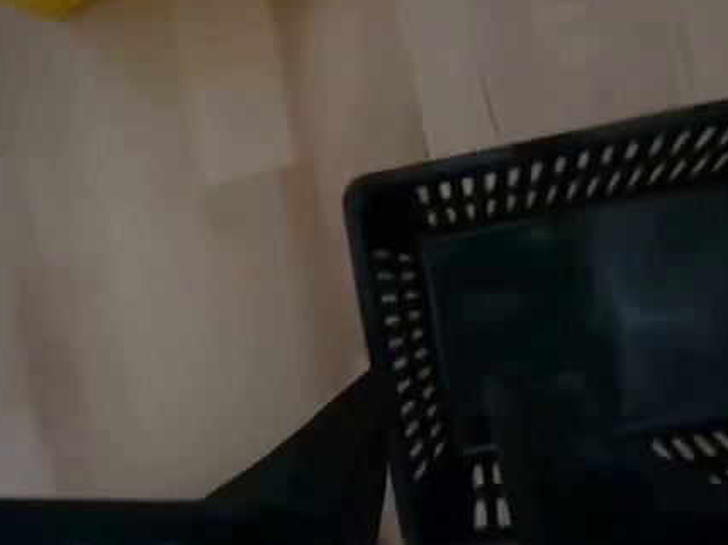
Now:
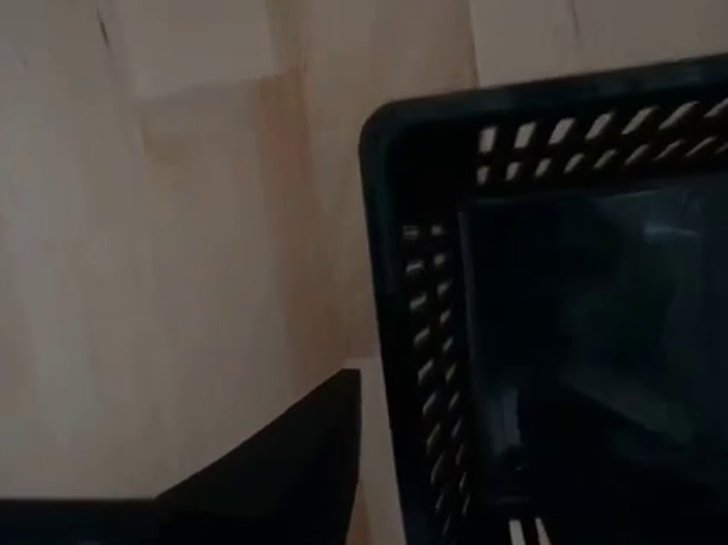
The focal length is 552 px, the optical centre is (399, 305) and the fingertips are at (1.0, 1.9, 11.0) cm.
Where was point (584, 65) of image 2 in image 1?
[500, 140]
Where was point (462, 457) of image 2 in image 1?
[433, 414]
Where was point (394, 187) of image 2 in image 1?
[365, 227]
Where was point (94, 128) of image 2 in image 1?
[173, 207]
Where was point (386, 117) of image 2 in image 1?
[357, 185]
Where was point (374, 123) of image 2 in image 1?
[350, 189]
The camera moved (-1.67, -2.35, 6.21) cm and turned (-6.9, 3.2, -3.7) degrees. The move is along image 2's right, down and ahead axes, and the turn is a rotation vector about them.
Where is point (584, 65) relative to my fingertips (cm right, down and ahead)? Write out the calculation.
Same point in image 1: (500, 140)
Lens distortion: small
With the camera's turn undone = (500, 140) rotated by (6.9, -3.2, 3.7) degrees = (485, 73)
Parallax in x = 485 - 584 = -99 px
Pixels from centre = 485 - 399 = 86 px
Depth = (focal length × move right - pixels from centre × move ahead) / parallax = (552 × (-1.67) - 86 × 6.21) / (-99) = (-921.84 - 534.06) / (-99) = -1455.9 / (-99) = 14.7 cm
Right of the camera = (x - centre x) × depth / focal length = (584 - 399) × 14.7 / 552 = 4.9 cm
Down from the camera = (y - centre y) × depth / focal length = (65 - 305) × 14.7 / 552 = -6.4 cm
From the fingertips = (right, down, depth) - fingertips = (4.9, -6.4, 14.7) - (1.0, 1.9, 11.0) = (3.9, -8.3, 3.7) cm
Between the fingers? no
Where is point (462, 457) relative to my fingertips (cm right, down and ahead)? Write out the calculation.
Same point in image 1: (433, 414)
Lens distortion: small
With the camera's turn undone = (433, 414) rotated by (6.9, -3.2, 3.7) degrees = (397, 347)
Parallax in y = 347 - 457 = -110 px
Pixels from centre = 347 - 305 = 42 px
Depth = (focal length × move down - pixels from centre × move ahead) / parallax = (552 × (-2.35) - 42 × 6.21) / (-110) = (-1297.2 - 260.82) / (-110) = -1558.02 / (-110) = 14.2 cm
Right of the camera = (x - centre x) × depth / focal length = (462 - 399) × 14.2 / 552 = 1.6 cm
Down from the camera = (y - centre y) × depth / focal length = (457 - 305) × 14.2 / 552 = 3.9 cm
From the fingertips = (right, down, depth) - fingertips = (1.6, 3.9, 14.2) - (1.0, 1.9, 11.0) = (0.6, 2.0, 3.2) cm
Between the fingers? no
